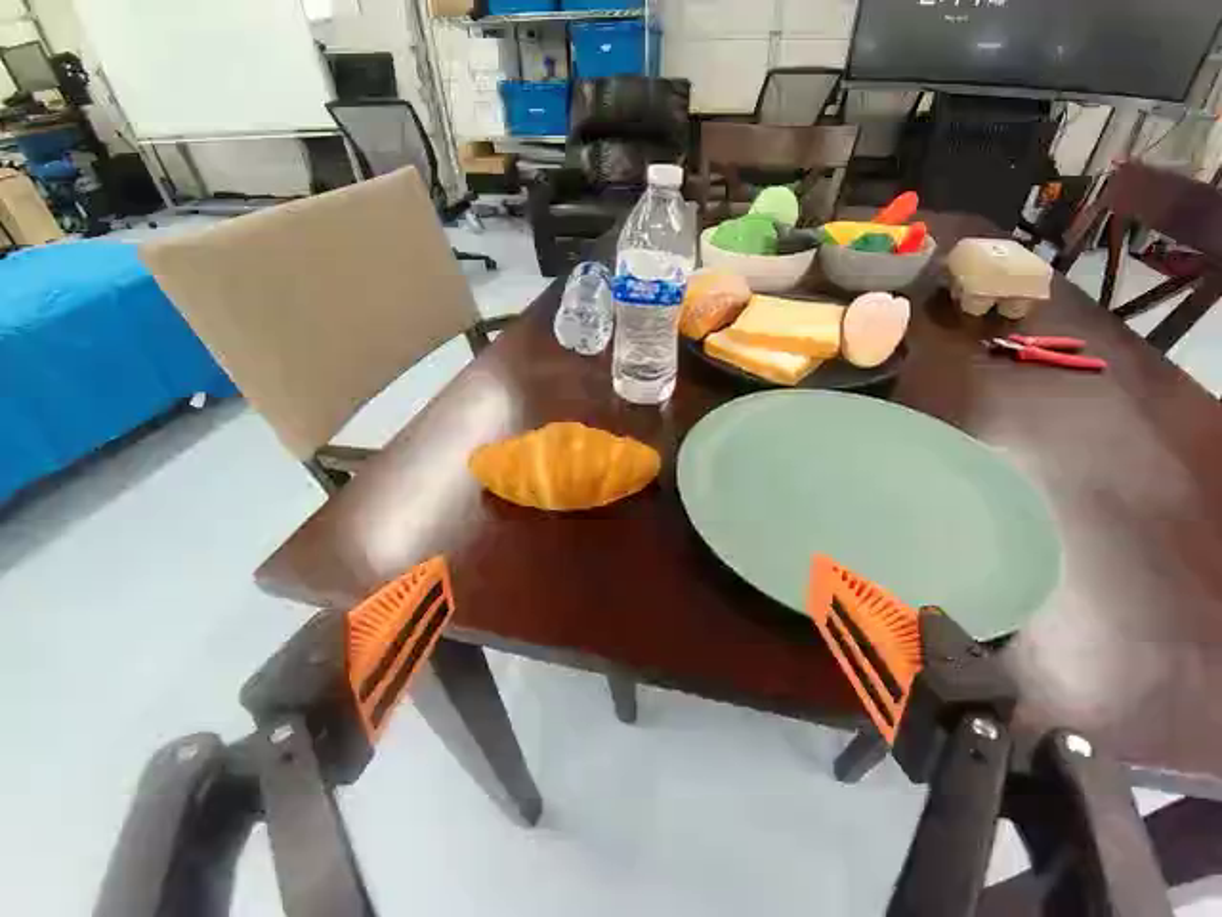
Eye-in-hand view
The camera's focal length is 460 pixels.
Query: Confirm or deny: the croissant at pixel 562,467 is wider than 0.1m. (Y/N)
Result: N
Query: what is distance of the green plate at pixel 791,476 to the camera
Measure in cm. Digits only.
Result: 35.2
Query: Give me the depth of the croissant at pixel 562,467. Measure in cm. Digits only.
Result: 31.6
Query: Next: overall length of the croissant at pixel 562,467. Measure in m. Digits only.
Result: 0.141
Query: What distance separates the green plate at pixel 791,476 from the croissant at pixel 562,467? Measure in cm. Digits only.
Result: 17.6
